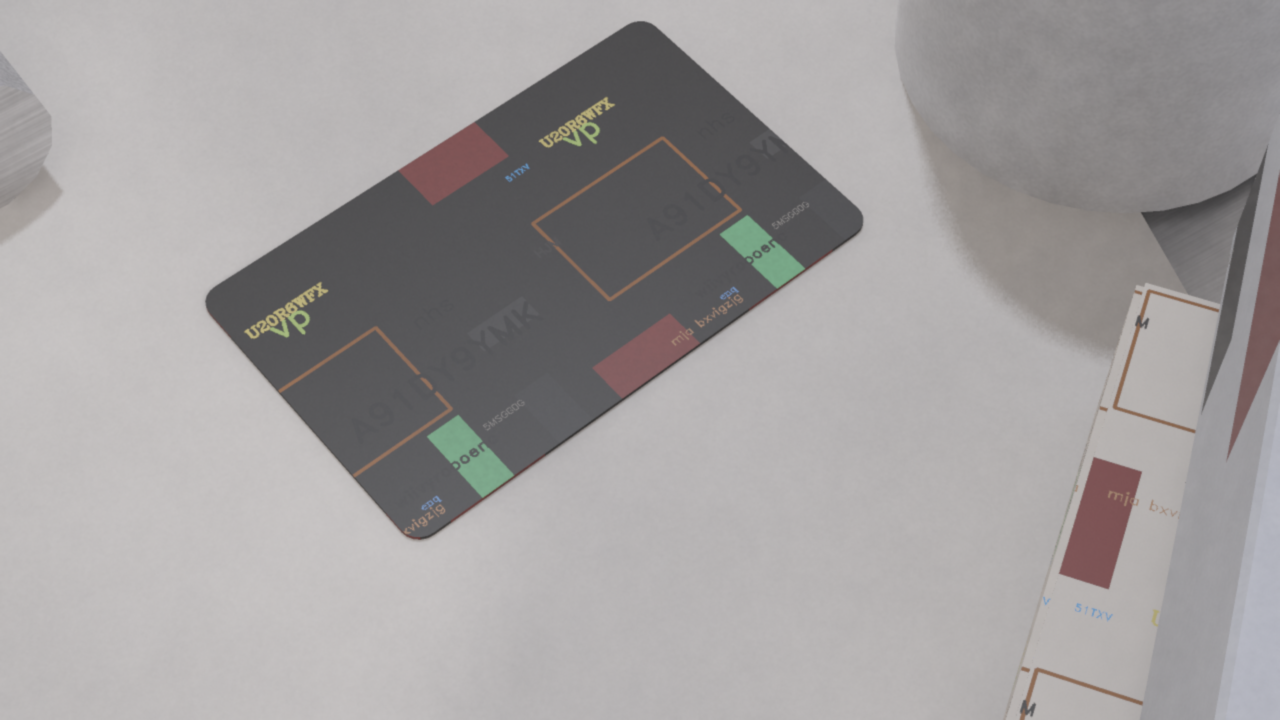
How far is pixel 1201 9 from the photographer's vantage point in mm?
292

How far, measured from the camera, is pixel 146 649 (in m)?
0.292

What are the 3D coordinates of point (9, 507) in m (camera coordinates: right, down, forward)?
(-0.088, 0.021, 0.304)

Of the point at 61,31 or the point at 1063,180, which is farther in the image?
the point at 61,31

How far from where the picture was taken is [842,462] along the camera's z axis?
0.307 meters

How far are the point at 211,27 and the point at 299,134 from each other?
0.027m

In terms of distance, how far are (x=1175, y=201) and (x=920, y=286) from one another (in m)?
0.042

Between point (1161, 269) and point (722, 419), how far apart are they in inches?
2.79

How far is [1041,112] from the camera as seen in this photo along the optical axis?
31.6cm

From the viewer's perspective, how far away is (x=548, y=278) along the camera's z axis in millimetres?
323

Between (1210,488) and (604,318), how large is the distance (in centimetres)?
10.8

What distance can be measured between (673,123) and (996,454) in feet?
0.245

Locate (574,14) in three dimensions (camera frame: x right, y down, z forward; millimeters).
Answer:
(-11, -56, 353)

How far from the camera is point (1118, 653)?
10.06 inches

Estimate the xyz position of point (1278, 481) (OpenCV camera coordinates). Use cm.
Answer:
(5.8, 1.1, 19.8)

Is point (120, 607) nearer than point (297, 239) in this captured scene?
Yes

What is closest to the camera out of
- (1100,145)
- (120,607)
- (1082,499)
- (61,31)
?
(1082,499)

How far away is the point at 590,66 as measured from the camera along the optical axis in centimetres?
34.5

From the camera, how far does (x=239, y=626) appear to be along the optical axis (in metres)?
0.294

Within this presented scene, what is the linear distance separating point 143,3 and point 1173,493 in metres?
0.186

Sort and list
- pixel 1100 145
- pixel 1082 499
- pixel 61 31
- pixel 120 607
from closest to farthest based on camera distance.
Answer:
pixel 1082 499 → pixel 120 607 → pixel 1100 145 → pixel 61 31

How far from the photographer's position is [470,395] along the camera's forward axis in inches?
12.29
